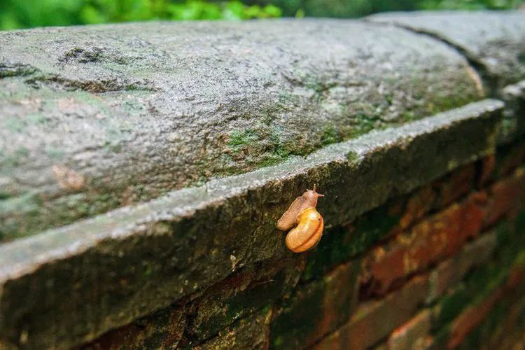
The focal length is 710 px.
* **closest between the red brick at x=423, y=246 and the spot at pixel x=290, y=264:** The spot at pixel x=290, y=264.
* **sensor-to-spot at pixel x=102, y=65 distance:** 47.1 cm.
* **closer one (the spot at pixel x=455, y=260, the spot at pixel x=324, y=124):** The spot at pixel x=324, y=124.
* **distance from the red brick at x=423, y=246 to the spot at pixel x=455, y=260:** 10.7 cm.
